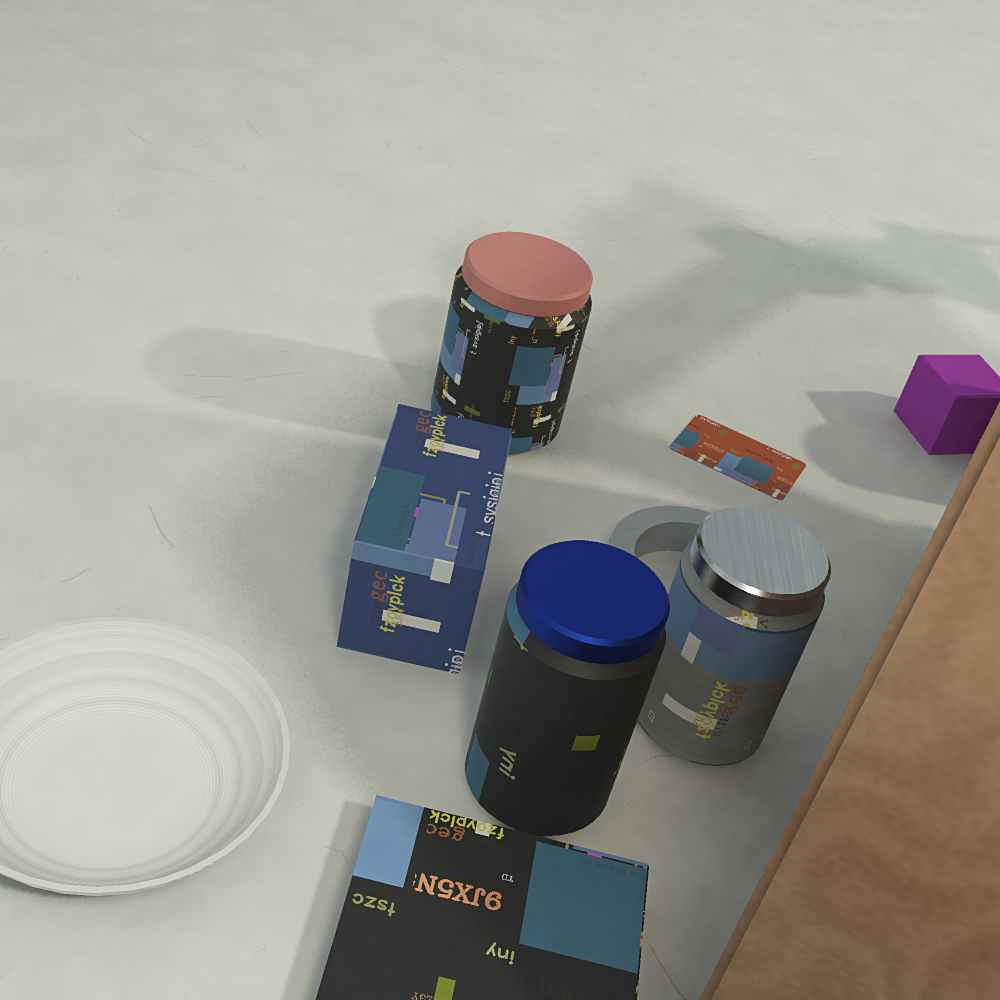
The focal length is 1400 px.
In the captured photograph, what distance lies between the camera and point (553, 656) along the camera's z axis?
2.014ft

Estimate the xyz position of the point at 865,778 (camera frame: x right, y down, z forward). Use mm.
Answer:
(103, 79, 394)

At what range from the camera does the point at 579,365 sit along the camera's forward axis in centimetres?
102.6

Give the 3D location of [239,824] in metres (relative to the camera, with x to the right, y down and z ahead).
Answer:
(-0.118, 0.148, 0.635)

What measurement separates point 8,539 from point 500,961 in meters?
0.37

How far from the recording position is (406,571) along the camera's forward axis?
0.72 m

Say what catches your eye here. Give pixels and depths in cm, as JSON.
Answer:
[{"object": "cube", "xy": [949, 402], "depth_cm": 99.4}, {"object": "card", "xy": [738, 457], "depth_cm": 97.2}]

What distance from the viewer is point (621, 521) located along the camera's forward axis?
853 mm

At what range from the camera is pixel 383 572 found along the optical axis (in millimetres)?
722

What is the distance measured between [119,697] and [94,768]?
4.3 centimetres

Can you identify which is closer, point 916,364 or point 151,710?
point 151,710

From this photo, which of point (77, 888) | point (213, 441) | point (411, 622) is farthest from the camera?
point (213, 441)

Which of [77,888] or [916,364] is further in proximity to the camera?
[916,364]

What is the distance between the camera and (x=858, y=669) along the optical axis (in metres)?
0.83

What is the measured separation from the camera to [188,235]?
106.4 cm

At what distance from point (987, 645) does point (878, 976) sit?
0.13 meters

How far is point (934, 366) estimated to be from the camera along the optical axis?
3.328 ft

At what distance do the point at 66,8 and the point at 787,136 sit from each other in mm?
727
